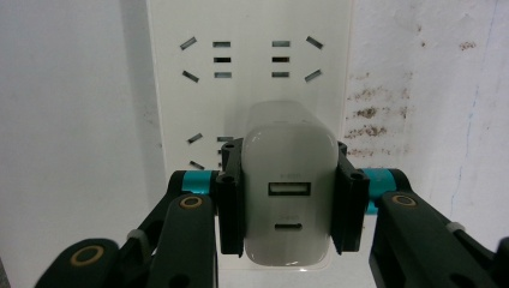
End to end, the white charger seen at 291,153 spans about 6.6 centimeters.
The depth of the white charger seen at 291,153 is 8.2 centimeters.
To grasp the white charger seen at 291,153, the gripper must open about 2.9 centimeters.
